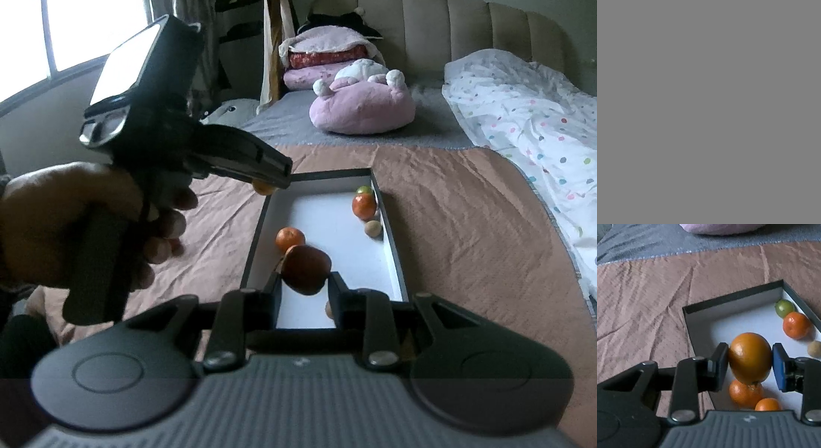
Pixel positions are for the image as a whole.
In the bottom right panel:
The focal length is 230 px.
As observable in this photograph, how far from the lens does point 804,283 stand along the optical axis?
407mm

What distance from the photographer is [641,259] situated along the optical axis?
530 millimetres

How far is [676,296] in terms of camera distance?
426 millimetres

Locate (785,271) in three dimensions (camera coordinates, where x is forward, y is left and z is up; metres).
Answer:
(0.431, -0.156, 0.130)

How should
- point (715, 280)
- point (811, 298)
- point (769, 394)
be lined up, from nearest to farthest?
point (769, 394) < point (811, 298) < point (715, 280)

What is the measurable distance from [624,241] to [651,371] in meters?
0.657

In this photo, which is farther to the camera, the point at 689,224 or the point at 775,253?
the point at 689,224

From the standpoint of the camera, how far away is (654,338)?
370 mm

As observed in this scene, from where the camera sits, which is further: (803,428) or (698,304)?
(698,304)

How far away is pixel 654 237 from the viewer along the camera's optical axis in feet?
2.060

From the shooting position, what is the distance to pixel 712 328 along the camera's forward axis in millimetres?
365

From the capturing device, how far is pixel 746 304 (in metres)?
0.374

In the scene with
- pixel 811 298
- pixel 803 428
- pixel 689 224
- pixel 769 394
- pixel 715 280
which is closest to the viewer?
pixel 803 428

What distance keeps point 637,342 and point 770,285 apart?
0.246 m

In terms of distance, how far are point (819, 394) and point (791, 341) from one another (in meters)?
0.272

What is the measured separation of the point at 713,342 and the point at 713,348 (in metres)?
0.010

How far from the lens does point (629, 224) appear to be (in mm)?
739

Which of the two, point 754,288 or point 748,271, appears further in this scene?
point 748,271

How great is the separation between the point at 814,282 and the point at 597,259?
0.580 m

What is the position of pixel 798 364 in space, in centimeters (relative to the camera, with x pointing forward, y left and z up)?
(10.7, -4.4, -1.5)

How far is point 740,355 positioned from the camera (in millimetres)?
142

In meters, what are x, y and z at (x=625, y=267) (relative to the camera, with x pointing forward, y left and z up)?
(0.513, 0.212, 0.159)

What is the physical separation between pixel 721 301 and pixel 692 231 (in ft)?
1.075
